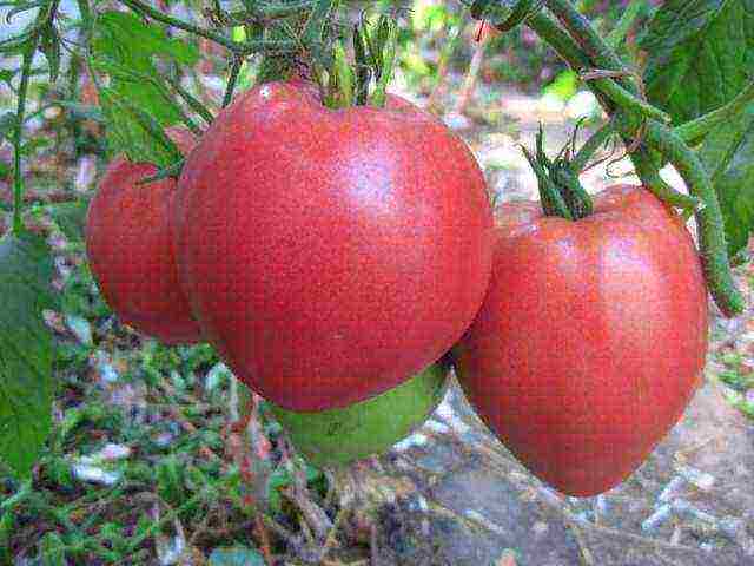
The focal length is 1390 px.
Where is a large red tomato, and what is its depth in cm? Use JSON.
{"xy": [331, 243], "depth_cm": 42.6}
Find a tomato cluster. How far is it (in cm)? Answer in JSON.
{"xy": [408, 284], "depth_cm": 43.6}
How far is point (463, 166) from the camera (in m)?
0.450
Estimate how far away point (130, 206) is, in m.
0.530
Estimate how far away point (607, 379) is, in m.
0.489
